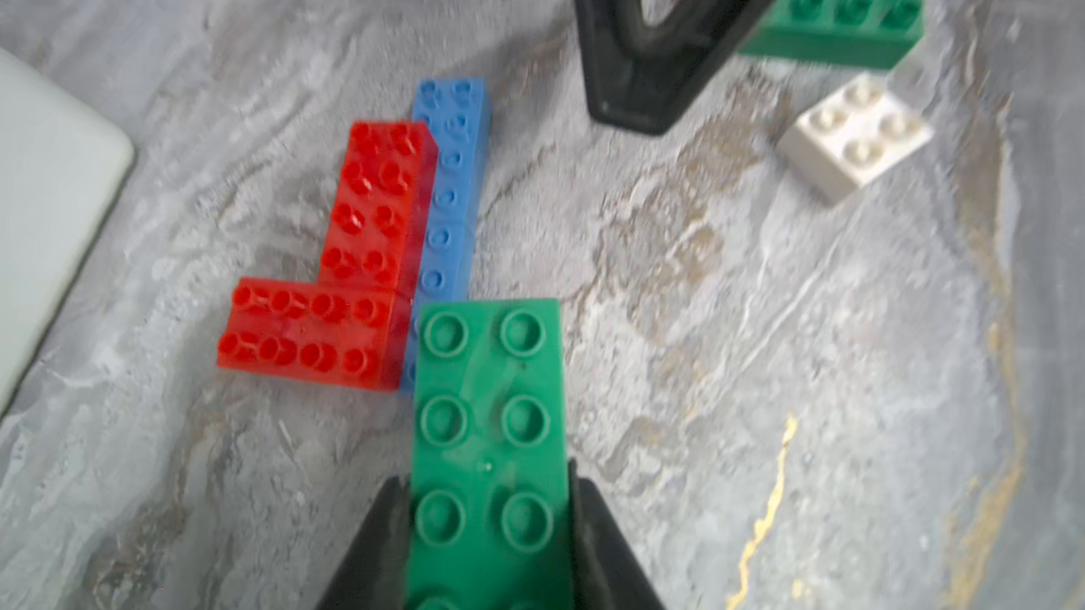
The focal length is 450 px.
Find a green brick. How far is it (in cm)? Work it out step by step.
Position in the image: (488, 561)
Opposite edges: (411, 488), (567, 486)
Size in the image = sqrt((567 - 411)^2 + (488 - 486)^2) = 156 px
Real size: about 3.0 cm
Depth = focal length * real size / size in the image = 450 * 3.0 / 156 = 8.7 cm
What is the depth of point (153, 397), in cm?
20.2
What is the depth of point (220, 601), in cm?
17.1
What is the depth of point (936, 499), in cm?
14.4
